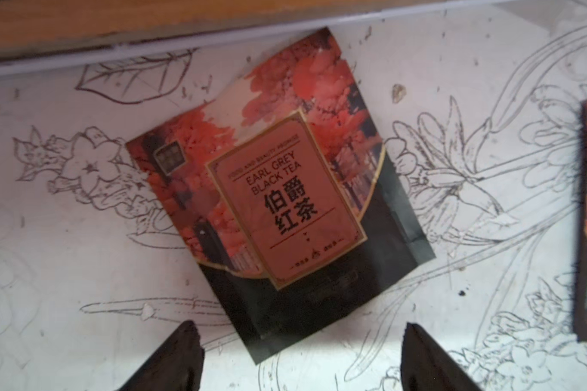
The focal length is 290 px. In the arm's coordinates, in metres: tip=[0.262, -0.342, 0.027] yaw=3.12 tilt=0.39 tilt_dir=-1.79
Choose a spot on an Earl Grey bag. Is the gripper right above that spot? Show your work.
Earl Grey bag: at (279, 195)
Going straight down, the gripper lands at: (300, 314)
Error right in the picture ≈ -0.008 m
Error up in the picture ≈ 0.043 m
Picture right, in the arm's axes = (cos(yaw), sin(yaw)) = (cos(3.12), sin(3.12)) = (-1.000, 0.022)
Picture up, in the arm's axes = (-sin(yaw), cos(yaw)) = (-0.022, -1.000)
Move = error right * picture right + error up * picture up = -0.008 * (-1.000, 0.022) + 0.043 * (-0.022, -1.000) = (0.007, -0.043) m
Goal = tip + move = (0.262, -0.342) + (0.007, -0.043) = (0.269, -0.385) m
Length of the move = sqrt(0.007^2 + (-0.043)^2) = 0.044 m
Lined up (within 0.02 m)? 0.044 >= 0.02, so no
